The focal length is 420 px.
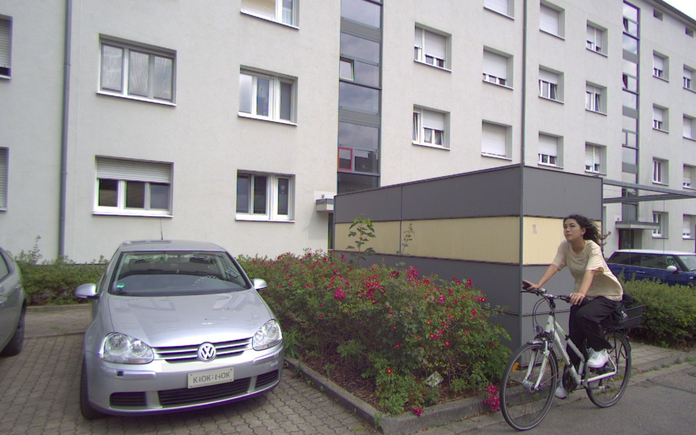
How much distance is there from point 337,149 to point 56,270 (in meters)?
9.88

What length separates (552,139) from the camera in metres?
19.1

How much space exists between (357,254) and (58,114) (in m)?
7.95

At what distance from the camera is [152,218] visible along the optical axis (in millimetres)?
10370

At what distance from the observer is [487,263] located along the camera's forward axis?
5126 mm

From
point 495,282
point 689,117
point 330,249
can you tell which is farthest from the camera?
point 689,117

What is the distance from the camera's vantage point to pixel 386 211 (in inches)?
274

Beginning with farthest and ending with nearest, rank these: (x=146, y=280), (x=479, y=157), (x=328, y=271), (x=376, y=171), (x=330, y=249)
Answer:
(x=479, y=157)
(x=376, y=171)
(x=330, y=249)
(x=328, y=271)
(x=146, y=280)

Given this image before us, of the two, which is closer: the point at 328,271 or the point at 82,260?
the point at 328,271

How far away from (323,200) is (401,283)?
790 centimetres

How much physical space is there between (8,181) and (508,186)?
10.1 metres

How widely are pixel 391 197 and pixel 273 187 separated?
6.21 meters

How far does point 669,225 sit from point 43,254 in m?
29.0

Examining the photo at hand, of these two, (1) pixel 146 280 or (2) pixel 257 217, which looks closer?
(1) pixel 146 280

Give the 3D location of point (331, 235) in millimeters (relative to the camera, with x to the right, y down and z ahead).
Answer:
(-328, 352, 8584)

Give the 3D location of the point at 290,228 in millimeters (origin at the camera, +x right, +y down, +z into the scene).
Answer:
(-1685, 309, 12298)

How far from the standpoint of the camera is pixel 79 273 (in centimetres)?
827

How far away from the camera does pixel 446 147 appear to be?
1549 cm

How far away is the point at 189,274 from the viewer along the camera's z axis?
565 cm

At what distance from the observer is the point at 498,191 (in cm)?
500

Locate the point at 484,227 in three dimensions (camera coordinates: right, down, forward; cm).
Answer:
(170, 12, 521)

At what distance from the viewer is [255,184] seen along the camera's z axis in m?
12.1

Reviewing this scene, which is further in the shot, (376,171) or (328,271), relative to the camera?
(376,171)
